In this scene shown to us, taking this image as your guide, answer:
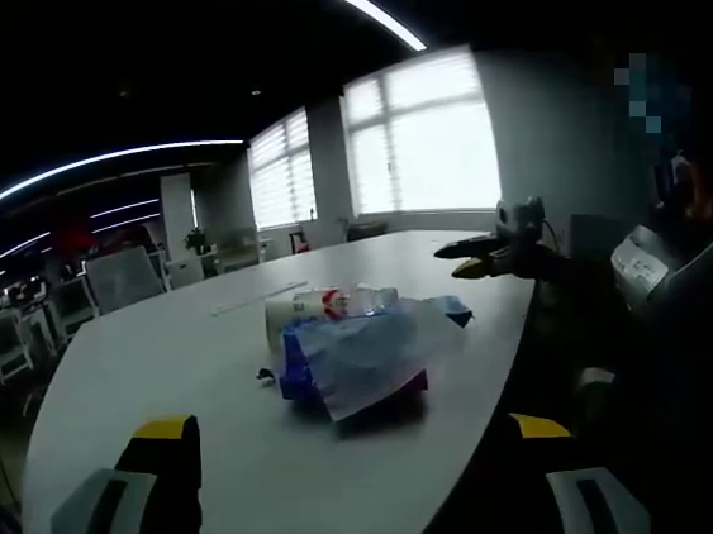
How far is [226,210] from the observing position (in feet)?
17.164

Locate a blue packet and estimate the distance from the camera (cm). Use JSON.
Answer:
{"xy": [295, 368], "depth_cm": 23.6}

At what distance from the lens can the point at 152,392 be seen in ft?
0.834

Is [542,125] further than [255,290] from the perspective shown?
Yes

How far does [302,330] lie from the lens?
25.6 centimetres

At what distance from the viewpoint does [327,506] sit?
0.405ft

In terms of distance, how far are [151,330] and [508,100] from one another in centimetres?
282.7

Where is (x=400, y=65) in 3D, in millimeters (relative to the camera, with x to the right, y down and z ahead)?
(497, -2361, 2427)

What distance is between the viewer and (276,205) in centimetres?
437.5

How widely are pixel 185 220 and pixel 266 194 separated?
211.1 centimetres

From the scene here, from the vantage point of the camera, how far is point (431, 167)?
257.3 cm

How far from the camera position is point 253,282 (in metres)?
0.848

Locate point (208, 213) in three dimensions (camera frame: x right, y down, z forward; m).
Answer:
(-3.520, -1.353, 5.629)

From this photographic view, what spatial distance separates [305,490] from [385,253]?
0.996m

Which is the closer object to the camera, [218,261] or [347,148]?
[218,261]

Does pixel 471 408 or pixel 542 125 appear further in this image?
pixel 542 125

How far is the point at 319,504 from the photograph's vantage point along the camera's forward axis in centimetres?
12.6

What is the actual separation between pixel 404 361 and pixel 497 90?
8.837 ft

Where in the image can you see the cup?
(284, 318)
